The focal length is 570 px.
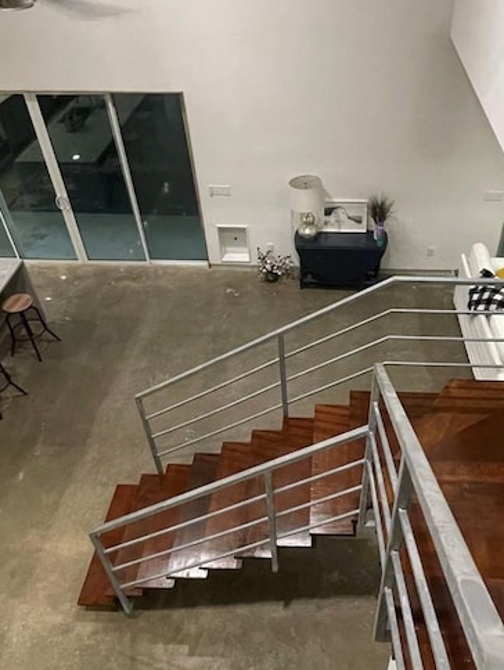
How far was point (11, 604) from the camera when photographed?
3.95 m

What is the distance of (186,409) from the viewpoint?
203 inches

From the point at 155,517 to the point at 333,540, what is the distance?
4.03ft

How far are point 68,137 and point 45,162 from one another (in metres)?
0.40

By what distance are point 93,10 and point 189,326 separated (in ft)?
9.57

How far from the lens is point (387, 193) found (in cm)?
576

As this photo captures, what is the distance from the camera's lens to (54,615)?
385cm

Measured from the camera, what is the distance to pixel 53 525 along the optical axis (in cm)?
436

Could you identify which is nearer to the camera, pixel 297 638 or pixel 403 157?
pixel 297 638

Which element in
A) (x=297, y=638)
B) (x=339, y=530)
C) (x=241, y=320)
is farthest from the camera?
(x=241, y=320)

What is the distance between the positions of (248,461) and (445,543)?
2.75 meters

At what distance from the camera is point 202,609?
3.77 metres

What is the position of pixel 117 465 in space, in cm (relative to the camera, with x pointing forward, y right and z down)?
(470, -104, 103)

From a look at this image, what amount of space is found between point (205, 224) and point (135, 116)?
1.26m

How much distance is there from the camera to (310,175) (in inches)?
228

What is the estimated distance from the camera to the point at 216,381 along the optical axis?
17.5ft

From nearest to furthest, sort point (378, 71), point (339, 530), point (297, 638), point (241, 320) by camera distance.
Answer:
point (339, 530) < point (297, 638) < point (378, 71) < point (241, 320)

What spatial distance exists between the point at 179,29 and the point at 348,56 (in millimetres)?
1495

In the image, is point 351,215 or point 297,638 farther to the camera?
point 351,215

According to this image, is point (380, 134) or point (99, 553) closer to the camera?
point (99, 553)

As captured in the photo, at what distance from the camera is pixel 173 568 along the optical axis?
3.50 meters

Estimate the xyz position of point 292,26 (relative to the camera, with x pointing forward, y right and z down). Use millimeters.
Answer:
(4938, 371, -2662)

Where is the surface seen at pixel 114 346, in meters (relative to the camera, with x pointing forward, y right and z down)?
(5.81, -1.31, 0.11)
